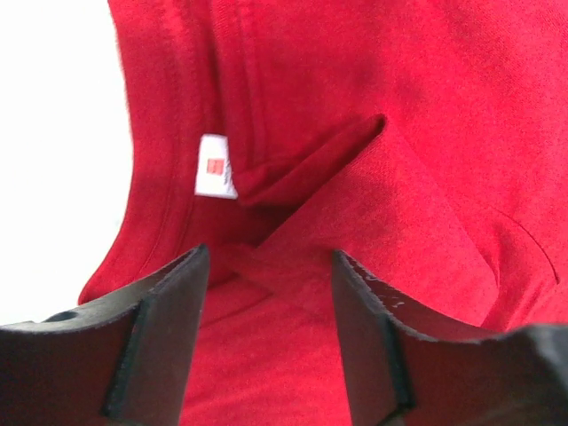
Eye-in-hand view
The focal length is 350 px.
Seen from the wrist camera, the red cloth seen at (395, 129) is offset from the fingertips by 5.4 centimetres right.
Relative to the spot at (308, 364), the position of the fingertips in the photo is higher.
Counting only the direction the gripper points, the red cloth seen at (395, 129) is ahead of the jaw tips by 4.5 centimetres.
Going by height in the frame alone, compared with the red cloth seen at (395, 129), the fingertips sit lower.
